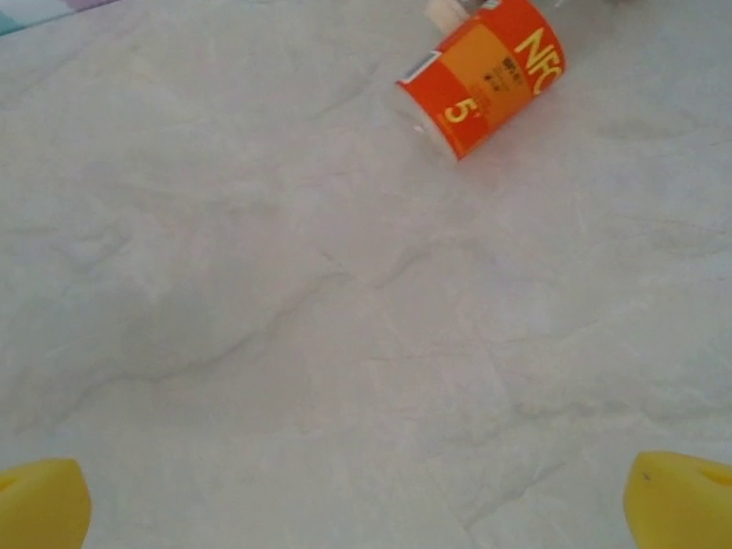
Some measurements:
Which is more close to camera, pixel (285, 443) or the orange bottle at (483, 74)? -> The orange bottle at (483, 74) is nearer the lens.
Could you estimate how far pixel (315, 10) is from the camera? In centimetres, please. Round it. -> 41 cm.
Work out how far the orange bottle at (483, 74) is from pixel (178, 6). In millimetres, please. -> Somewhere around 326 mm.
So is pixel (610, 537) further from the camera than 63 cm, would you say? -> no
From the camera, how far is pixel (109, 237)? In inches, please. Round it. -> Estimated at 18 in.
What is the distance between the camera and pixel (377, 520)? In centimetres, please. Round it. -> Looks like 32 cm.
